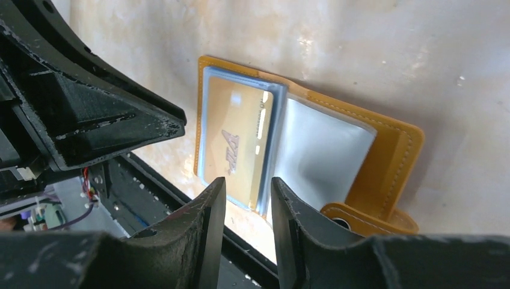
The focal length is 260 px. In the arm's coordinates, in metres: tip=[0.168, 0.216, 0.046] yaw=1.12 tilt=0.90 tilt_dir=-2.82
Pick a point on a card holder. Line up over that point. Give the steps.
Card holder: at (394, 150)
Where the gripper would land: (274, 170)
Gap right in the picture ≈ 0.067 m
Gap up in the picture ≈ 0.026 m
Picture right, in the arm's axes = (cos(yaw), sin(yaw)) = (cos(1.12), sin(1.12)) = (0.436, 0.900)
Picture up, in the arm's axes = (-sin(yaw), cos(yaw)) = (-0.900, 0.436)
Move = gap right × picture right + gap up × picture up = 0.067 × (0.436, 0.900) + 0.026 × (-0.900, 0.436) = (0.006, 0.072) m
Target = tip + move = (0.168, 0.216) + (0.006, 0.072) = (0.174, 0.288) m
Distance to move = √(0.006² + 0.072²) = 0.072 m
Lined up to begin with (within 0.02 m)? 0.072 ≥ 0.02, so no
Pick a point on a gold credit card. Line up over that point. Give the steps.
Gold credit card: at (237, 138)
Where the gripper would land: (274, 170)
Gap right in the picture ≈ -0.029 m
Gap up in the picture ≈ 0.017 m
Picture right, in the arm's axes = (cos(yaw), sin(yaw)) = (cos(1.12), sin(1.12)) = (0.436, 0.900)
Picture up, in the arm's axes = (-sin(yaw), cos(yaw)) = (-0.900, 0.436)
Move = gap right × picture right + gap up × picture up = -0.029 × (0.436, 0.900) + 0.017 × (-0.900, 0.436) = (-0.028, -0.019) m
Target = tip + move = (0.168, 0.216) + (-0.028, -0.019) = (0.140, 0.197) m
Distance to move = √((-0.028)² + (-0.019)²) = 0.034 m
Lined up to begin with (within 0.02 m)? 0.034 ≥ 0.02, so no
